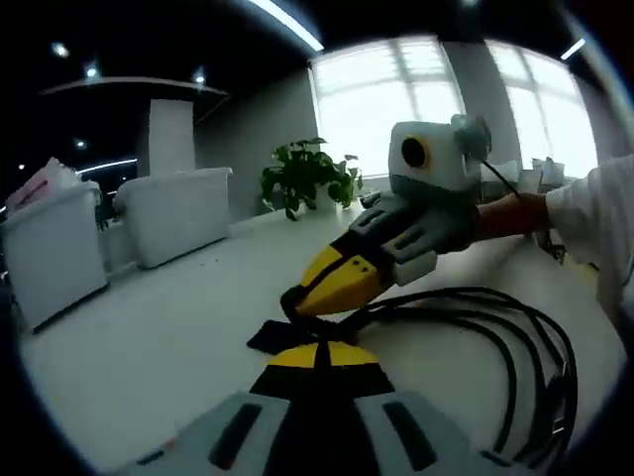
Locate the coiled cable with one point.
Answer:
(505, 350)

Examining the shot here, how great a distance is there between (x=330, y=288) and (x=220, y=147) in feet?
13.007

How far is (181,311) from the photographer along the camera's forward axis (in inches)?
8.24

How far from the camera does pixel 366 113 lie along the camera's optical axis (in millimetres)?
2100

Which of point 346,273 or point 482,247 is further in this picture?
point 482,247

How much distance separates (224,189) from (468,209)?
2.292 feet

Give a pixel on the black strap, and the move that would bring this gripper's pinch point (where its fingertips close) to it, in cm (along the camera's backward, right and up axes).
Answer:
(281, 335), offset (-2.6, -3.1, -2.3)

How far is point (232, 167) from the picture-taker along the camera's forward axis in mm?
3131

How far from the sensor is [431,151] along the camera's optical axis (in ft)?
0.406

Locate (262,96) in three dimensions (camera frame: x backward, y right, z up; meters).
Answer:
(-2.556, -0.960, 2.234)

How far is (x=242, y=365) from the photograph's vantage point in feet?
0.415

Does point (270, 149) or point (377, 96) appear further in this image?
point (270, 149)

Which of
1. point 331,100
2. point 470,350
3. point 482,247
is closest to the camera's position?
point 470,350

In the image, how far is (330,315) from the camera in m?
0.175

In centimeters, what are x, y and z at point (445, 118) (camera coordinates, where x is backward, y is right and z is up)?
(-171.2, 132.7, 134.8)

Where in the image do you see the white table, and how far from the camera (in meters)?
(158, 327), 0.172 meters

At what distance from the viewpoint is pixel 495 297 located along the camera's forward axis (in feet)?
0.456

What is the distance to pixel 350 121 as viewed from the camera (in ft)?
7.256

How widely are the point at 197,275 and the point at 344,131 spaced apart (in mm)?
2440

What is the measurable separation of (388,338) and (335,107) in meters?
2.729
